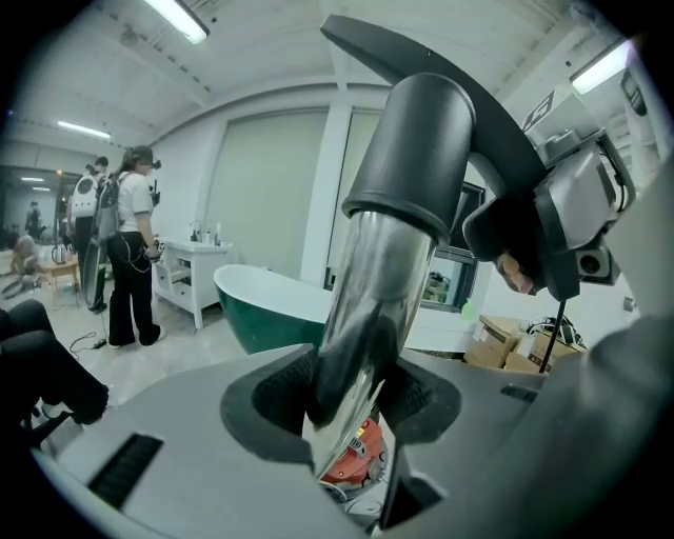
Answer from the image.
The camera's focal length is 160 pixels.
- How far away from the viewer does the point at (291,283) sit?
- Approx. 135.7 centimetres.
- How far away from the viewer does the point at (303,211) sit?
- Approx. 156.5 centimetres.
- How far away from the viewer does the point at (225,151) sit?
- Approx. 159.0 centimetres.
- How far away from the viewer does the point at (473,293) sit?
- Approx. 145.0 centimetres.
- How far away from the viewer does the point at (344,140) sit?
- Approx. 136.5 centimetres.
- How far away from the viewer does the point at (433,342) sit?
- Approx. 135.1 centimetres.
